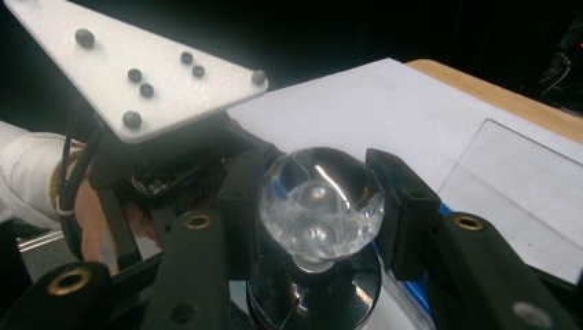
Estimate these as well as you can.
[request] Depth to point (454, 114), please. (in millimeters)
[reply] Around 410 mm
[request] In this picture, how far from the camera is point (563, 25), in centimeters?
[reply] Around 139.4 cm
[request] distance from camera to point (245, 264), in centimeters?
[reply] Around 7.7 cm
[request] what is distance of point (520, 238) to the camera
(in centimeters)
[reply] Around 25.7 cm
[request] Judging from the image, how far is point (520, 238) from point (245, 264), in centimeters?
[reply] Around 28.0 cm
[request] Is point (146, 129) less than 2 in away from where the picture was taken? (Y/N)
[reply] N
